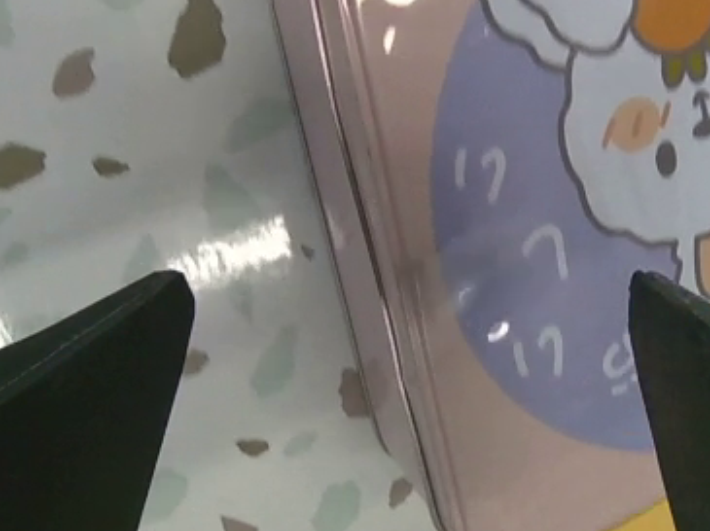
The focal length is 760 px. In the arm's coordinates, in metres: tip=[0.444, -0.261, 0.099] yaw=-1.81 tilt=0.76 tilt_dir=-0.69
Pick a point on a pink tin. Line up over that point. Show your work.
Pink tin: at (594, 49)
Where the gripper would land: (362, 248)
Gap right in the picture ~ 0.057 m
Gap up in the picture ~ 0.045 m
Picture right, in the arm's axes = (cos(yaw), sin(yaw)) = (cos(-1.81), sin(-1.81)) = (-0.237, -0.972)
Picture up, in the arm's axes = (-sin(yaw), cos(yaw)) = (0.972, -0.237)
Move = gap right * picture right + gap up * picture up = 0.057 * (-0.237, -0.972) + 0.045 * (0.972, -0.237) = (0.030, -0.066) m
Goal = tip + move = (0.444, -0.261) + (0.030, -0.066) = (0.474, -0.327) m
Distance to move = sqrt(0.030**2 + (-0.066)**2) = 0.072 m
Lined up before moving (within 0.02 m)? 0.072 >= 0.02, so no
